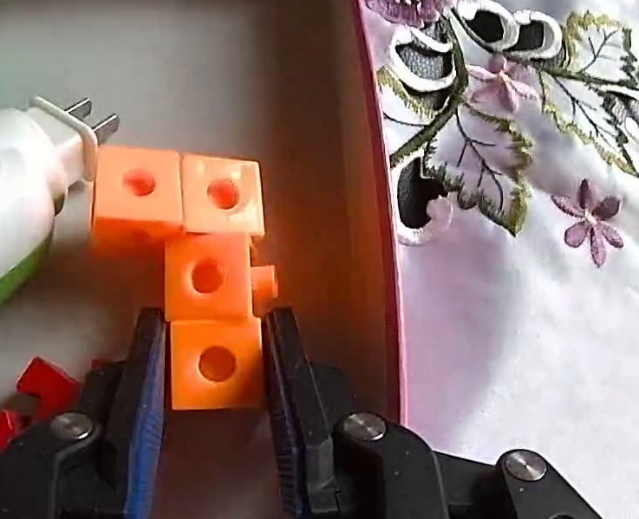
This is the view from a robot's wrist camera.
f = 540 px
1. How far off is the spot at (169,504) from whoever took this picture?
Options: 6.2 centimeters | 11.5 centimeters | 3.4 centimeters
11.5 centimeters
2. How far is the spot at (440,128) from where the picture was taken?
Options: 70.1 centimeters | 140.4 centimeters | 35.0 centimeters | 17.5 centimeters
17.5 centimeters
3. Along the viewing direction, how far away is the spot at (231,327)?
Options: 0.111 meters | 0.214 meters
0.111 meters
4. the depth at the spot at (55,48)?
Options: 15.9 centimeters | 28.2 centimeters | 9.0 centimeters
15.9 centimeters
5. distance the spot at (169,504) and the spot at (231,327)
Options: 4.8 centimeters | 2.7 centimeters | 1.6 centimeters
4.8 centimeters
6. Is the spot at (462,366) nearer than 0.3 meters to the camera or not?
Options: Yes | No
Yes
